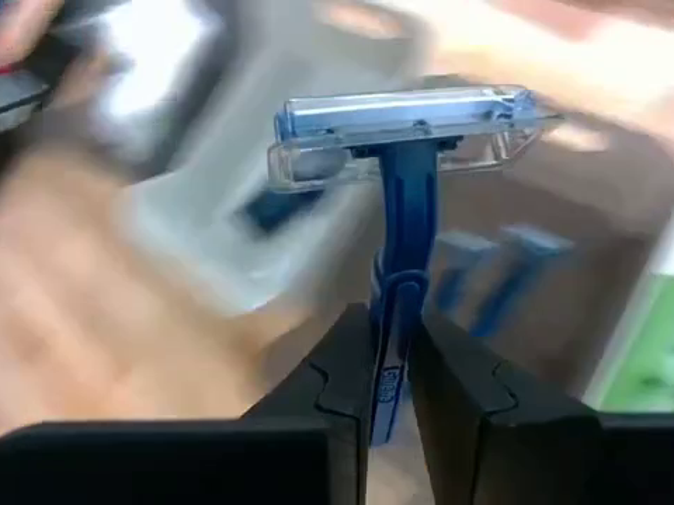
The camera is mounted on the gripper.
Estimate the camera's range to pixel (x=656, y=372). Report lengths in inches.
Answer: The distance from the camera to pixel (x=656, y=372) is 8.9 in.
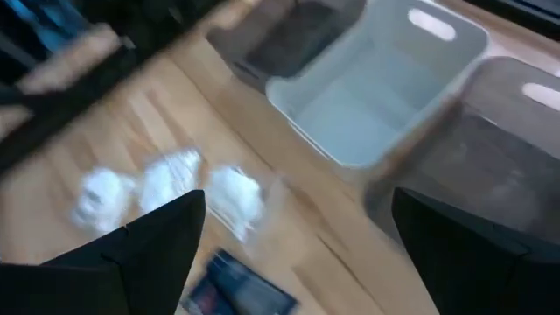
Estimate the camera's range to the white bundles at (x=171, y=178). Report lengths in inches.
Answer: The distance from the camera to the white bundles at (x=171, y=178) is 14.2 in.
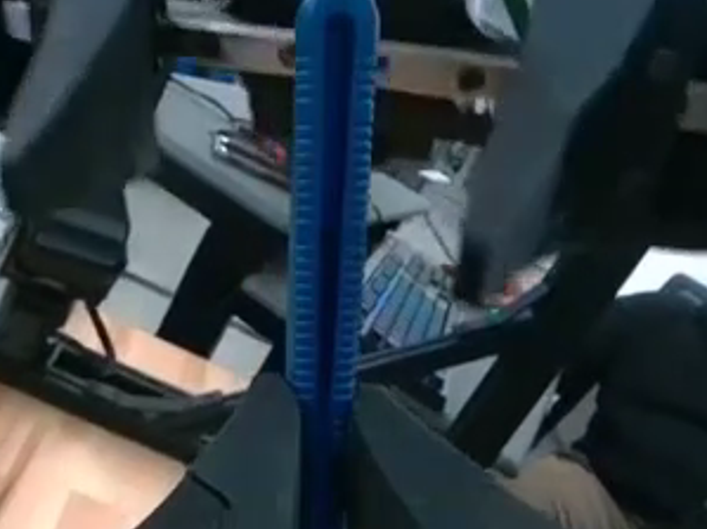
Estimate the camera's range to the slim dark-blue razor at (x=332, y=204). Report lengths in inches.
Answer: The distance from the camera to the slim dark-blue razor at (x=332, y=204) is 3.6 in.
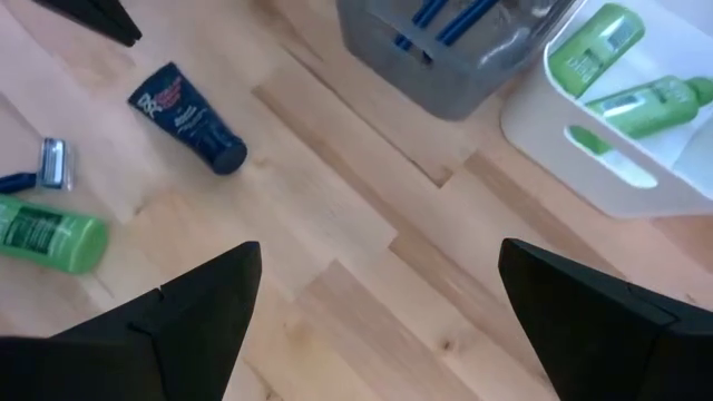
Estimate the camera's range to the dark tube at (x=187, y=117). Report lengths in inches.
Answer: The distance from the camera to the dark tube at (x=187, y=117) is 9.9 in.
